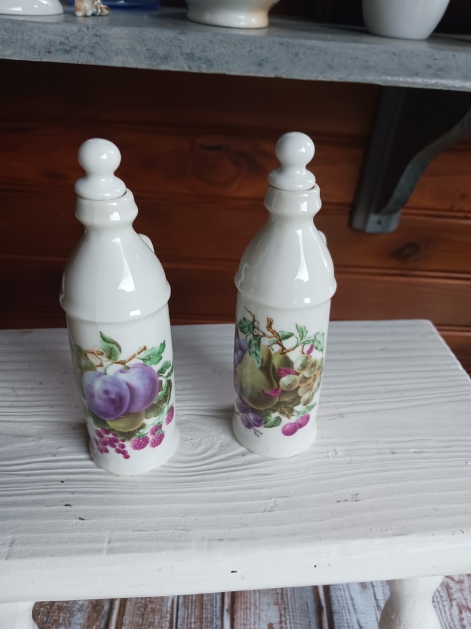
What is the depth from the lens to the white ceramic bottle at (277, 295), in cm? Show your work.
Edge pixels: (288, 133), (281, 457)
True size across the line of sight ≈ 24.0 cm
Apparent size = √((288 - 281)² + (457 - 133)²) = 324 px
Focal length ≈ 490 px
Distance = focal length × true size / apparent size = 490 × 24.0 / 324 = 36.3 cm
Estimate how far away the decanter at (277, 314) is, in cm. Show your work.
Edge pixels: (287, 133), (281, 457)
True size across the line of sight ≈ 23.9 cm
Apparent size = √((287 - 281)² + (457 - 133)²) = 324 px
Distance = focal length × true size / apparent size = 490 × 23.9 / 324 = 36.1 cm
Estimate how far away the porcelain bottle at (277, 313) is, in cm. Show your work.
Edge pixels: (287, 133), (281, 457)
True size across the line of sight ≈ 23.9 cm
Apparent size = √((287 - 281)² + (457 - 133)²) = 324 px
Distance = focal length × true size / apparent size = 490 × 23.9 / 324 = 36.1 cm
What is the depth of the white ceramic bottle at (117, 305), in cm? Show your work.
Edge pixels: (84, 142), (150, 471)
True size across the line of sight ≈ 23.6 cm
Apparent size = √((150 - 84)² + (471 - 142)²) = 336 px
Distance = focal length × true size / apparent size = 490 × 23.6 / 336 = 34.4 cm
